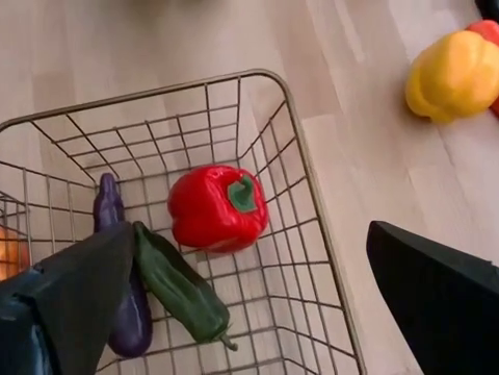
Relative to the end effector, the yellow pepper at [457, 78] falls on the right.
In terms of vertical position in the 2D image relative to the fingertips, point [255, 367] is further down.
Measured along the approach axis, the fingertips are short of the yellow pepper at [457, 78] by 22.2 cm.
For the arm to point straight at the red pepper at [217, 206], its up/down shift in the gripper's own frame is 5.0 cm down.
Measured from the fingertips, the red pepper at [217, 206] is 15.7 cm away.
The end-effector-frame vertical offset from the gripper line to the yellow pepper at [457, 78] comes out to 4.4 cm up.
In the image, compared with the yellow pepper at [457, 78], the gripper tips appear lower.
